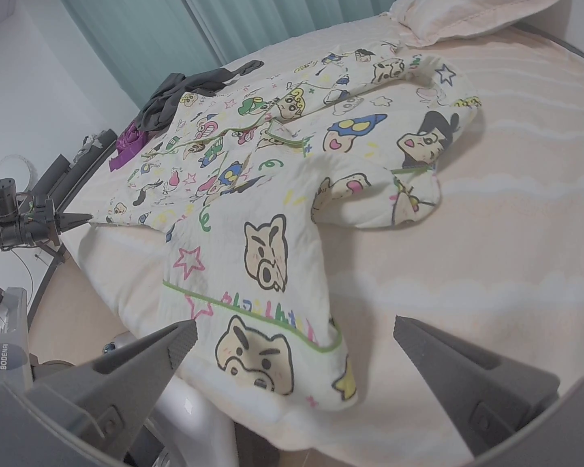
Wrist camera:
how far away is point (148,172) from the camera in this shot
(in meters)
I'd say 0.33 metres.

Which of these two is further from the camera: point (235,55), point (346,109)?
Point (235,55) is the farther one.

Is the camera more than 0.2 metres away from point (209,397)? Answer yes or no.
No.

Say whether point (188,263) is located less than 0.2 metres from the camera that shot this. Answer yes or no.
Yes.

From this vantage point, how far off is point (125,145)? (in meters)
That's 0.59 metres.

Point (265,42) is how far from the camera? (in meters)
Its depth is about 1.20 metres.

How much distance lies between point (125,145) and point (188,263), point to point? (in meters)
The distance is about 0.74 metres.

